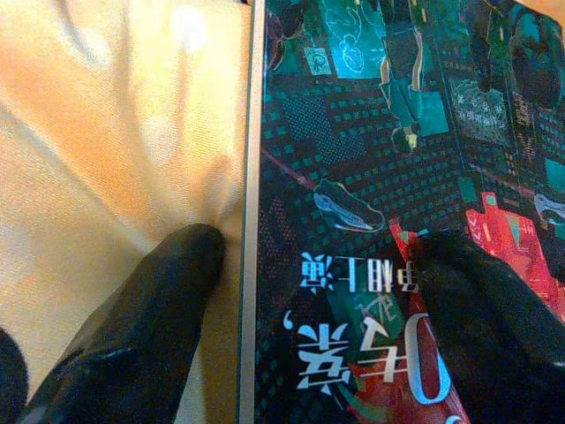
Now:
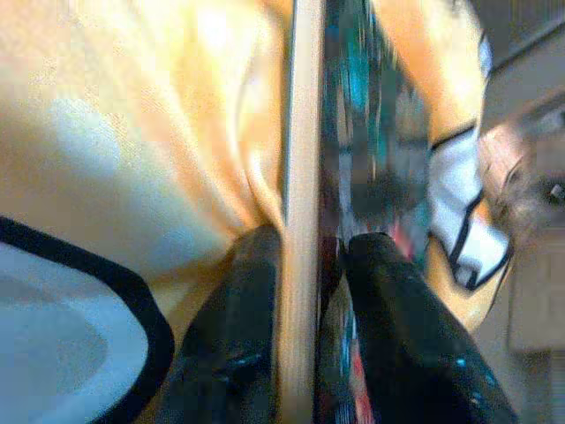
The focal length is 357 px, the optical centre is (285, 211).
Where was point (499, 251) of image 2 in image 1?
out of view
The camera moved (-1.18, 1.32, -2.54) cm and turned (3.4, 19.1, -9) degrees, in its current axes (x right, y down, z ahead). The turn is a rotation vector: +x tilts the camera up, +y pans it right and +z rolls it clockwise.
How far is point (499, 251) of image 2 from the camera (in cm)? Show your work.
Same point in image 1: out of view, so can't triangulate
Estimated depth ≈ 21.8 cm
